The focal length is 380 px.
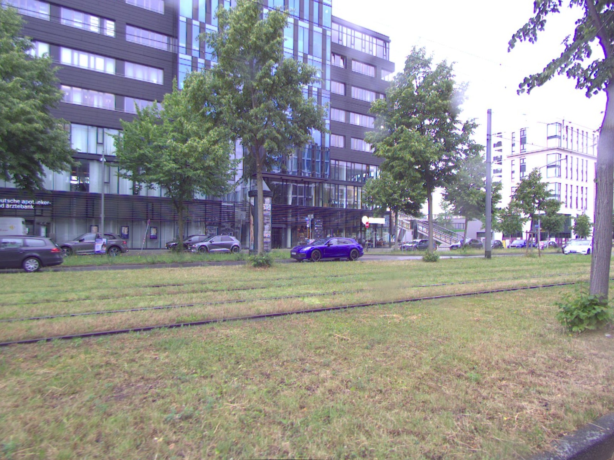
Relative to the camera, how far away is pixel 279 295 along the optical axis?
8141 mm

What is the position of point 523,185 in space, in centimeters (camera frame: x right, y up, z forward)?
(1387, 273, 2507)

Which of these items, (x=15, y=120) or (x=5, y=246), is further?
(x=5, y=246)

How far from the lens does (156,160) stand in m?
21.4

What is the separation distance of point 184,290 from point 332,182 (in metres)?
41.1

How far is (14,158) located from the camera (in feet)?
61.0

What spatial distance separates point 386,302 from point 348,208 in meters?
42.5

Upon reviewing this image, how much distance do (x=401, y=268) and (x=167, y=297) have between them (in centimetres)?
987

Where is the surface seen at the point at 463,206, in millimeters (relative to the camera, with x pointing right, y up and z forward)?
(16723, 2368, 41368)

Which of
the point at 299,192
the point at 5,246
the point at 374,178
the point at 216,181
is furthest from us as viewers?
the point at 299,192

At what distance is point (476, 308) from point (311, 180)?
40.5 m

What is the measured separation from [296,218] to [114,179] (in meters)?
25.3

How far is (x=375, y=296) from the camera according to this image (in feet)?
26.8

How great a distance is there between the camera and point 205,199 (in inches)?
1542

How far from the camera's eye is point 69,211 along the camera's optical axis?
106 feet

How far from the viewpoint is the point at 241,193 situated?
143ft

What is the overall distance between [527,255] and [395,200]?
1198cm

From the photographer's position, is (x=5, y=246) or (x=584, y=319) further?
(x=5, y=246)

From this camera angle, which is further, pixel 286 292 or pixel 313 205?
pixel 313 205

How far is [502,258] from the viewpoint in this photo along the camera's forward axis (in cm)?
2162

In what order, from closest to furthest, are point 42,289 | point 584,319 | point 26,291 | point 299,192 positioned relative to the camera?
point 584,319 < point 26,291 < point 42,289 < point 299,192

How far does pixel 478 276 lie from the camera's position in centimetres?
1249

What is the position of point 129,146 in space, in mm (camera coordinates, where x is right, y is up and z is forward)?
(-10742, 4859, 22440)
